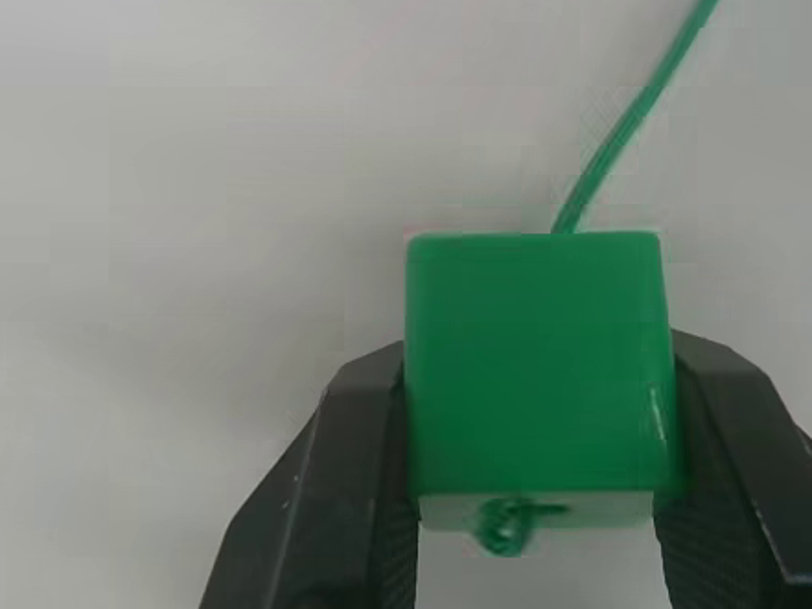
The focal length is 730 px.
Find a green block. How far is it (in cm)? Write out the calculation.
Position in the image: (538, 333)
Endpoints: (405, 384), (672, 377)
Span in pixels = sqrt((672 - 405)**2 + (384 - 377)**2) = 267 px
Real span ~ 2.8 cm
Depth = focal length * real span / span in pixels = 730 * 2.8 / 267 = 7.7 cm
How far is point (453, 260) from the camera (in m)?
0.081
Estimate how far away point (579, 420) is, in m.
0.073
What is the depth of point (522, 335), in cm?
7.7
